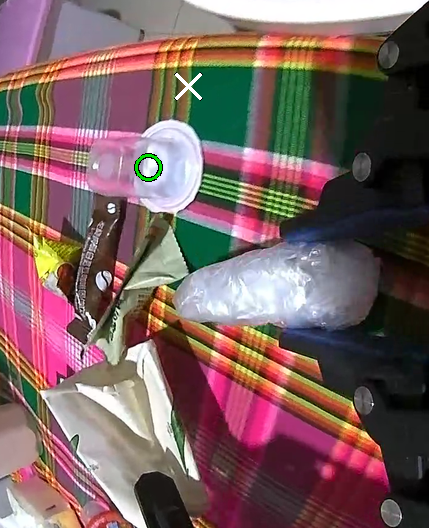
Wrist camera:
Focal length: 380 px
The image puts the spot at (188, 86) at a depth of 16.8 cm.
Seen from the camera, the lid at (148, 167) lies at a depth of 19.0 cm.
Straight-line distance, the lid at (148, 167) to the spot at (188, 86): 4.7 cm.
